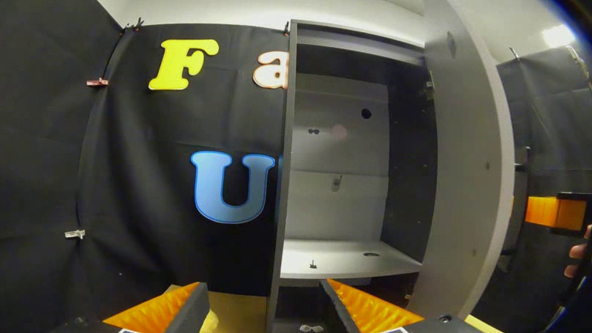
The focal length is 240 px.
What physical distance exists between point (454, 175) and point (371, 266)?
0.300 meters

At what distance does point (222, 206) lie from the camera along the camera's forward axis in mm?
818

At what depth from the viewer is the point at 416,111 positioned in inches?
23.24

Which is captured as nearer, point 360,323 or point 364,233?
point 360,323

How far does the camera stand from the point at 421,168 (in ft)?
1.828

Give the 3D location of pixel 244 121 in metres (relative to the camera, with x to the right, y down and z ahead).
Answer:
(-0.197, -0.201, 0.871)

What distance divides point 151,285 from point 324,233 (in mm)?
759

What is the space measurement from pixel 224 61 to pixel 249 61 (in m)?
0.108

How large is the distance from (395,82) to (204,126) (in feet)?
2.374

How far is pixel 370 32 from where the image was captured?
1.608 ft

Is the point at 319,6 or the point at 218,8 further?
the point at 319,6

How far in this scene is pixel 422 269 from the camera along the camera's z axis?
45.4 centimetres

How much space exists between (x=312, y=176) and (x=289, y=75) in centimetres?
38.4

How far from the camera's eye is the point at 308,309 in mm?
551

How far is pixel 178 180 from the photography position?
31.16 inches

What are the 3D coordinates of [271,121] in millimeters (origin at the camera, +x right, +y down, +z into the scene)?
(-91, -202, 896)

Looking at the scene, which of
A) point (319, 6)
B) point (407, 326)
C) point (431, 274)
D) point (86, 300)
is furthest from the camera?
point (319, 6)

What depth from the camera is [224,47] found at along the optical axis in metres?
0.888

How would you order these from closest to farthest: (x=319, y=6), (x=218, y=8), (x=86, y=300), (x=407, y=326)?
(x=407, y=326), (x=86, y=300), (x=218, y=8), (x=319, y=6)

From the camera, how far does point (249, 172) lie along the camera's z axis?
2.792 ft

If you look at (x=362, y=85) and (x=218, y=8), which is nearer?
(x=362, y=85)

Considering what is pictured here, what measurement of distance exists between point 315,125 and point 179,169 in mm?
524

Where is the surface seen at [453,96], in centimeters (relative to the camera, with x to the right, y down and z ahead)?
(35.8, -17.7, 41.5)
